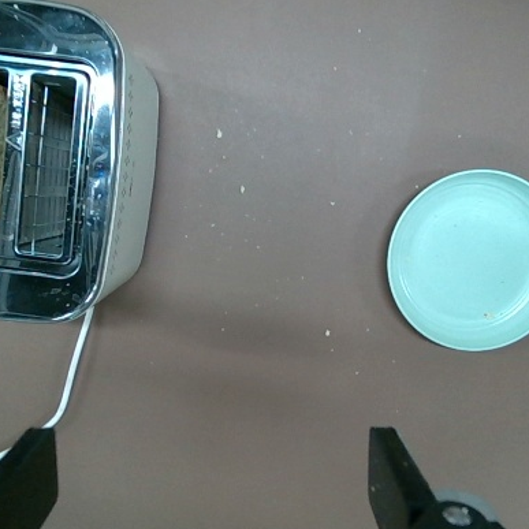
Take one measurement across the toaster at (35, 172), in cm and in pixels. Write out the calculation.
Actual size: about 24.6 cm
Edge pixels: (27, 320), (46, 0)
Size in pixels = sqrt((46 - 27)^2 + (320 - 0)^2) = 321 px
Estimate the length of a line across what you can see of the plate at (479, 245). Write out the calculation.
Actual size: about 19.9 cm
Edge pixels: (477, 170), (477, 350)
Size in pixels = 350 - 170 = 180 px
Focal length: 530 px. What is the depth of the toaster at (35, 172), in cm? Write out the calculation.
Depth = focal length * actual size / size in pixels = 530 * 24.6 / 321 = 40.6 cm
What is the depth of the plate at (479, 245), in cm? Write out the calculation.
Depth = focal length * actual size / size in pixels = 530 * 19.9 / 180 = 58.6 cm
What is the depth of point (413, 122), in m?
0.581
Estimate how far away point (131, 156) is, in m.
0.452
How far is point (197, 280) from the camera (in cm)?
59.8
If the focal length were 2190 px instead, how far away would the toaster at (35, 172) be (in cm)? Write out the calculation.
Depth = focal length * actual size / size in pixels = 2190 * 24.6 / 321 = 167.8 cm
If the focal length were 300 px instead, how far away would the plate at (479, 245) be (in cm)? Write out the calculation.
Depth = focal length * actual size / size in pixels = 300 * 19.9 / 180 = 33.2 cm
